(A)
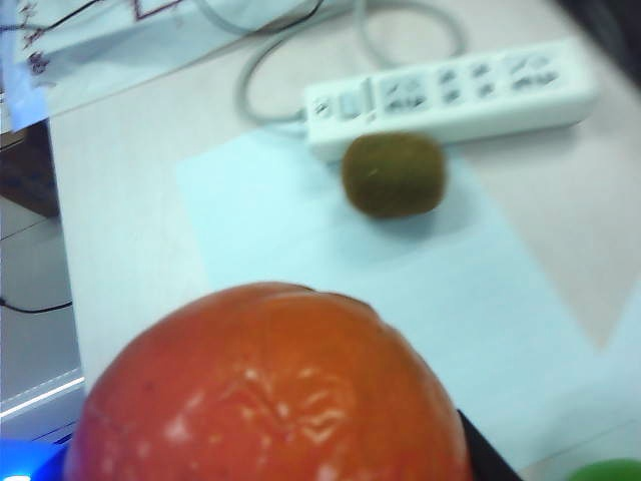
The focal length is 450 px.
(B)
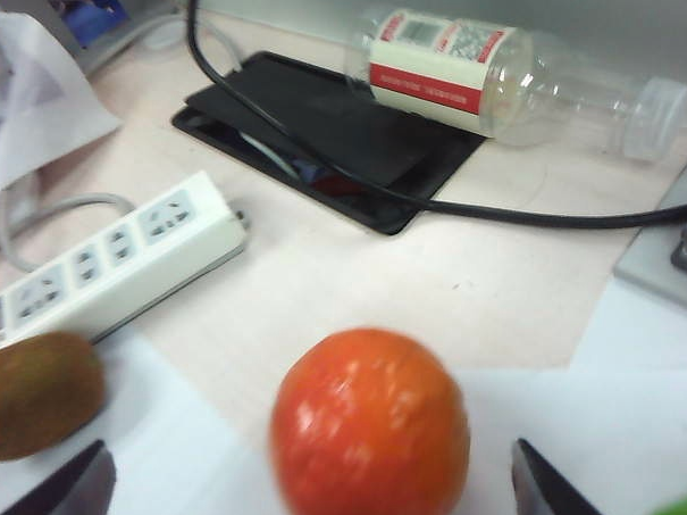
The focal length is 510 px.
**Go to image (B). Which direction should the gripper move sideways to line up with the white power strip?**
Left.

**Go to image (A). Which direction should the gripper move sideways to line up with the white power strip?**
Right.

